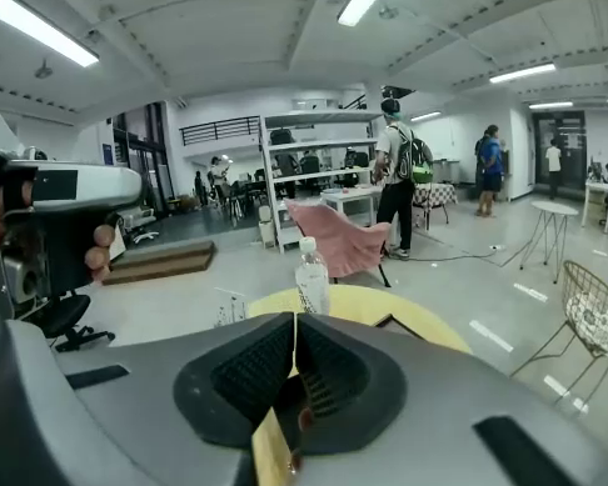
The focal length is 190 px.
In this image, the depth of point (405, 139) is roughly 1.48 m.
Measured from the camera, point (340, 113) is 2.24 m away.
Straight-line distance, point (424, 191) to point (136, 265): 4.54 m.
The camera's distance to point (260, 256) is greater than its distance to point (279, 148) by 0.52 m.
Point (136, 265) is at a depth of 2.33 m.
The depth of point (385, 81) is 2.59 m.
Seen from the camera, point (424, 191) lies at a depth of 2.49 m.
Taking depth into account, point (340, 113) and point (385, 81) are 1.56 m apart.
